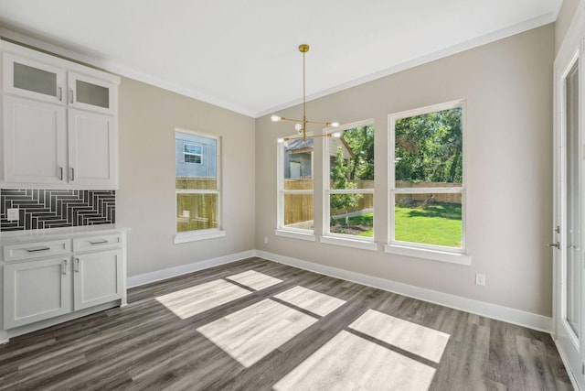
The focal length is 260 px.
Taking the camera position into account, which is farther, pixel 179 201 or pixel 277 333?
pixel 179 201

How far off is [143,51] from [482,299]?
4.70 meters

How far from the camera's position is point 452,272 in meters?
2.93

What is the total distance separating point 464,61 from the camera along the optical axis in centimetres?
284

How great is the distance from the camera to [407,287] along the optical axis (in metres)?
3.27

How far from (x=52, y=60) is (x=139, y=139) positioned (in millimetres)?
1179

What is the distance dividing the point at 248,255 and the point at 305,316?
2606mm

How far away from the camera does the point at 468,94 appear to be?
2.83 meters

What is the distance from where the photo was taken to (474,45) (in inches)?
108

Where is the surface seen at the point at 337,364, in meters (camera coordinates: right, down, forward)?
(0.35, 1.31, 1.99)

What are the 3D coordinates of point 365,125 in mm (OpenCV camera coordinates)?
(1064, -1017, 3762)

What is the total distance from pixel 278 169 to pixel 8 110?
3.47 metres

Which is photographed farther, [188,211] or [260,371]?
[188,211]

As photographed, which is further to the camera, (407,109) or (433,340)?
(407,109)

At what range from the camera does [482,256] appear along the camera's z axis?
2.74 metres

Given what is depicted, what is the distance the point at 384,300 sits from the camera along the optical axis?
3135 millimetres

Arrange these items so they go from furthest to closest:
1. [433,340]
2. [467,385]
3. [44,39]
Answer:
[44,39]
[433,340]
[467,385]

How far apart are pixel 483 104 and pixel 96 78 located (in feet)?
14.1

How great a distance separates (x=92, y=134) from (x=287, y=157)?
2941mm

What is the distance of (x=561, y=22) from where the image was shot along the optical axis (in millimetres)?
2176

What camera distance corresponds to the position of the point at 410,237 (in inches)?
131

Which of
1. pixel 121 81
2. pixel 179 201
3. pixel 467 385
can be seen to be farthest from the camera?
pixel 179 201

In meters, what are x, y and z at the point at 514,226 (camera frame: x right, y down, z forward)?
(2.21, 0.31, 2.57)
